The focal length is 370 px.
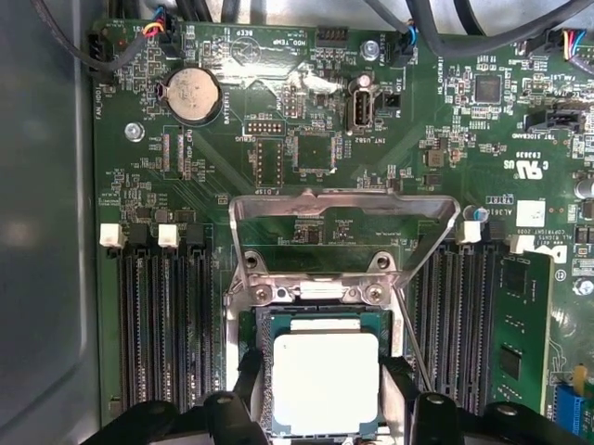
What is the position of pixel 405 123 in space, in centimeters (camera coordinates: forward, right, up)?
(15.5, 4.6, 4.4)

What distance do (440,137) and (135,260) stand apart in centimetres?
13.6

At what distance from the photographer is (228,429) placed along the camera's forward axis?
0.088 metres

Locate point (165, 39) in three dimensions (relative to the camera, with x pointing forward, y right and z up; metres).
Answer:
(0.133, -0.048, 0.069)

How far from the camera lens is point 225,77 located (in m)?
0.148

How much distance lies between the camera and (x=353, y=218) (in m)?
0.156

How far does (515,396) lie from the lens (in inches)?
5.69

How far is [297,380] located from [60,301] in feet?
0.303

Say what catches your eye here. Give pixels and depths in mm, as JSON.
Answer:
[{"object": "socket", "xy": [316, 288], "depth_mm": 148}, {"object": "plate", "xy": [342, 199], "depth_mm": 94}, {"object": "cpu", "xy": [326, 380], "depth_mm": 145}]

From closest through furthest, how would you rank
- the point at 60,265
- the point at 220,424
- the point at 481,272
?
1. the point at 220,424
2. the point at 60,265
3. the point at 481,272

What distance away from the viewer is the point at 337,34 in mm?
147

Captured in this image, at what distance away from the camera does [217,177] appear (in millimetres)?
151

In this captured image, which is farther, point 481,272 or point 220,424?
point 481,272

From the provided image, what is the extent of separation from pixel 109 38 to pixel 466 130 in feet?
0.497

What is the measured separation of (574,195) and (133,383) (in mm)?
210

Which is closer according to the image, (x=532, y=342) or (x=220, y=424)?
(x=220, y=424)

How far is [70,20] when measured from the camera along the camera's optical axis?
0.433 feet

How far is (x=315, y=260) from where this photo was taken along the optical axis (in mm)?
156
